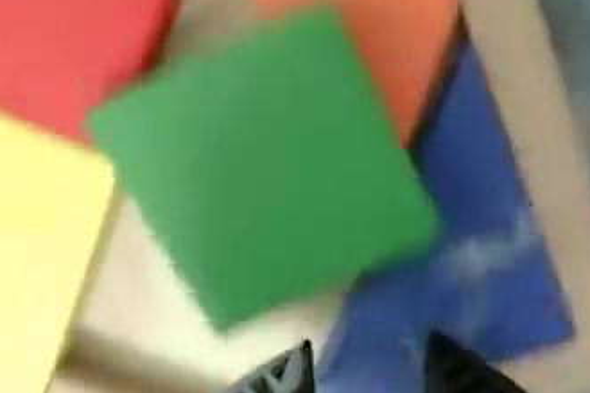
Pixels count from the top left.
(1) please estimate depth for the green square seen at (x=257, y=165)
In millimeters, please. No need to be exact.
Solution: About 107 mm
(2) Does the width of the green square seen at (x=257, y=165) exceed 55 mm?
Solution: No
(3) dist the green square seen at (x=257, y=165) to the square wooden tray seen at (x=529, y=76) (millimeters)? No need to be exact.
Solution: About 40 mm
